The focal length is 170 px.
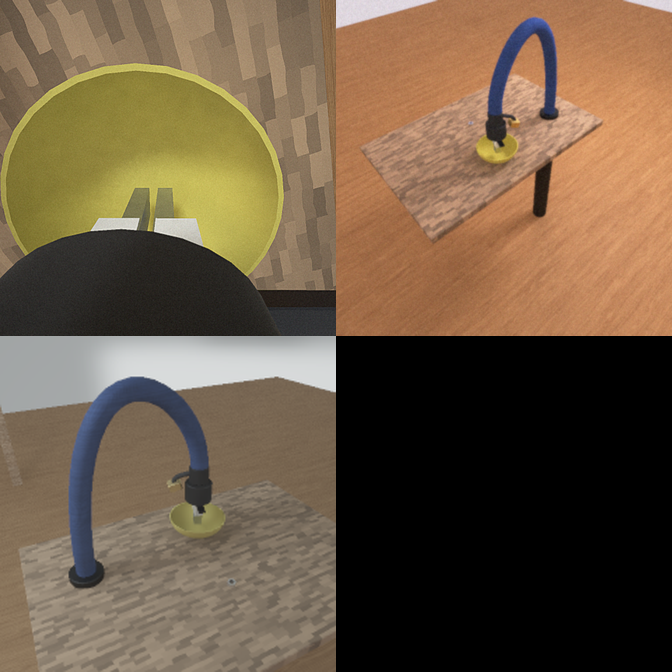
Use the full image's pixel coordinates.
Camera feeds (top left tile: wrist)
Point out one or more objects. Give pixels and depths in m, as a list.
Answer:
- bowl (143, 145): 0.138 m

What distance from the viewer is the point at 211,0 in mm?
113

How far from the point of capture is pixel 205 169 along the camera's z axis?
0.465ft

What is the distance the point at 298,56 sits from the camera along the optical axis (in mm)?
123

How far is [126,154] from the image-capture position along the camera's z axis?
14.0cm

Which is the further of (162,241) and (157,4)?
(157,4)

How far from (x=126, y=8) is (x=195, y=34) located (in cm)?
4.9

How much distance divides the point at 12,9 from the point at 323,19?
1187mm

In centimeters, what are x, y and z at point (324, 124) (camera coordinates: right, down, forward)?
(12.6, -3.5, 13.8)

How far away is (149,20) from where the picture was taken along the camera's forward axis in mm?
116

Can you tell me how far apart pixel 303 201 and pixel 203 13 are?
175mm

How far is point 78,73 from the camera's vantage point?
12.6cm

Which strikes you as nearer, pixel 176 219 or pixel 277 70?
pixel 176 219

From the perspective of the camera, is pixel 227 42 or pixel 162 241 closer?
pixel 162 241

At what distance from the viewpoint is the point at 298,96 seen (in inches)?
5.19

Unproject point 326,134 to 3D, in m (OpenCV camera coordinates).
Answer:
(0.130, -0.028, 0.141)

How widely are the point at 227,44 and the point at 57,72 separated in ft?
0.407

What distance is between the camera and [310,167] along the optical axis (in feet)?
0.490
